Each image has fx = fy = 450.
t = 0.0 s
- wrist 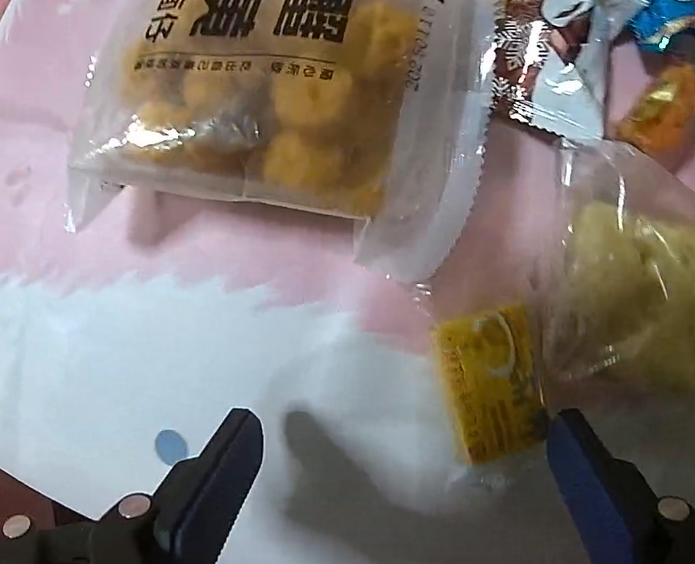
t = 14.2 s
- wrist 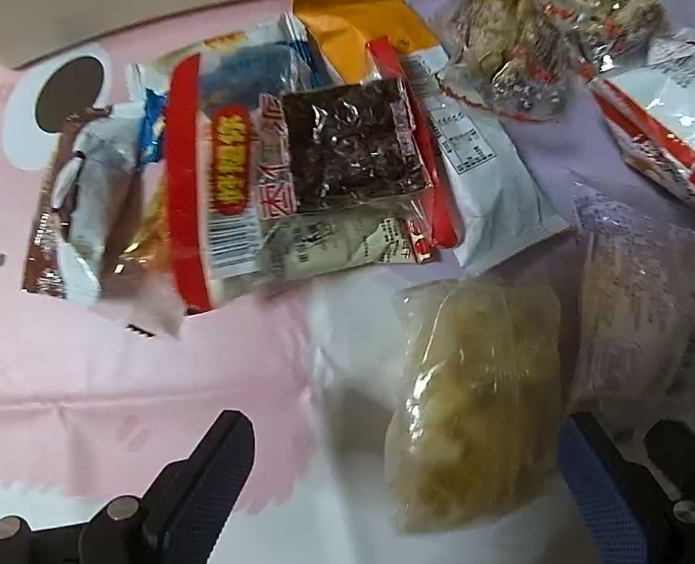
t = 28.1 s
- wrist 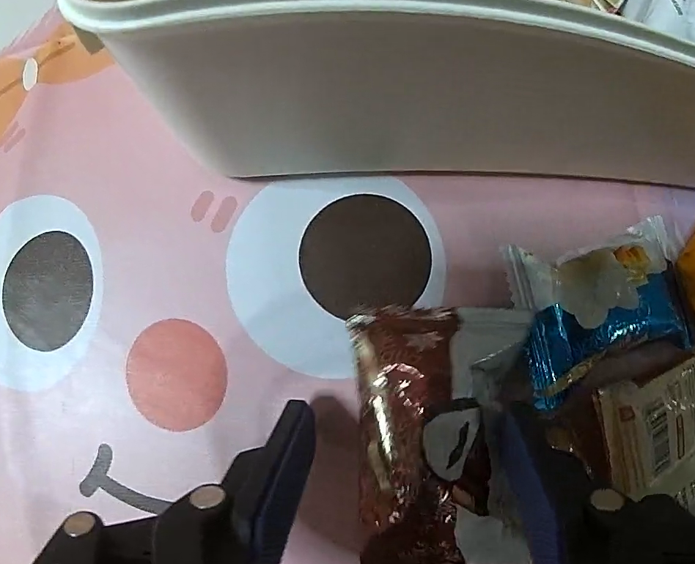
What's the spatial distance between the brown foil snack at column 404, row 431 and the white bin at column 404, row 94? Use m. 0.084 m.
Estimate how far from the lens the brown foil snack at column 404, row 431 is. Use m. 0.115 m.
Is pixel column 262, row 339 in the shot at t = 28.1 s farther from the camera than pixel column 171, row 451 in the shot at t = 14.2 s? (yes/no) No.
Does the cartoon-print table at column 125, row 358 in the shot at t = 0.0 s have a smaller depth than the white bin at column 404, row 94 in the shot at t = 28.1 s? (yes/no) No.
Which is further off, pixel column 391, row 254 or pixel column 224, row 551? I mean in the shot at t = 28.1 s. Pixel column 391, row 254.
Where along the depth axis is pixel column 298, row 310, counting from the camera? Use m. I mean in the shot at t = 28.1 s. 0.137 m.
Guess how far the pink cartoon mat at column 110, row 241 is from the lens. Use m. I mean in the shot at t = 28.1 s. 0.138 m.
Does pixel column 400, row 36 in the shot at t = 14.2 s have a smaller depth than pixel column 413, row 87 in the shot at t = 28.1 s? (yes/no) No.
